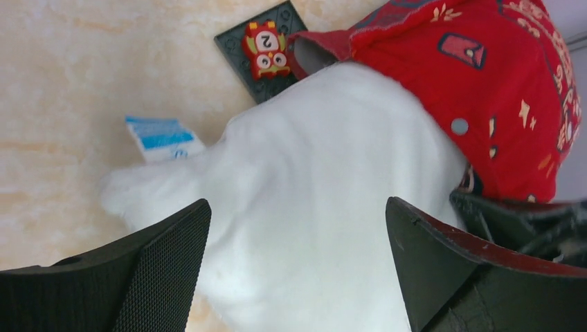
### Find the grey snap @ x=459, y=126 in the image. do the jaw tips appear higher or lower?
lower

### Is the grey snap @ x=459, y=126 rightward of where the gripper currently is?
yes

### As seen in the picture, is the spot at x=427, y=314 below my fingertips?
yes

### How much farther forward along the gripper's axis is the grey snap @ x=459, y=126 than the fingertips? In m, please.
0.114

